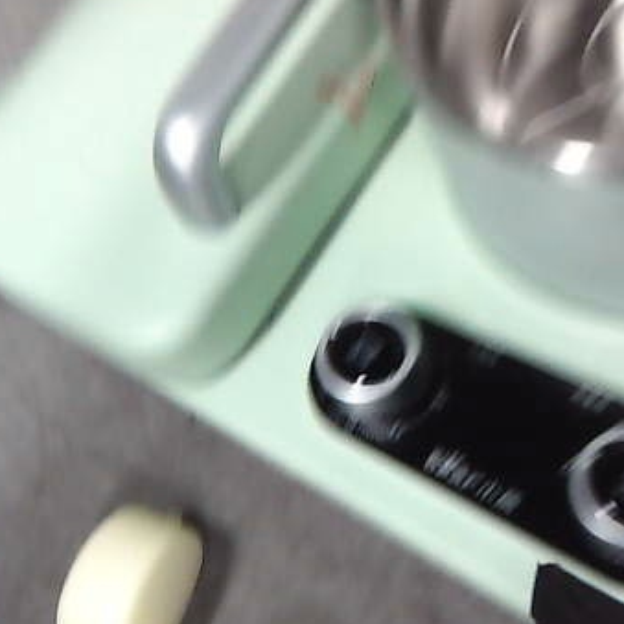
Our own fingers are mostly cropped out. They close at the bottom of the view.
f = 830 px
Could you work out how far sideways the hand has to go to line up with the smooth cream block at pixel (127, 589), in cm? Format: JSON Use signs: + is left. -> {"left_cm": 3.6}
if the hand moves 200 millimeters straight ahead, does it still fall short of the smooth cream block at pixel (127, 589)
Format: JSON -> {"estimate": false}
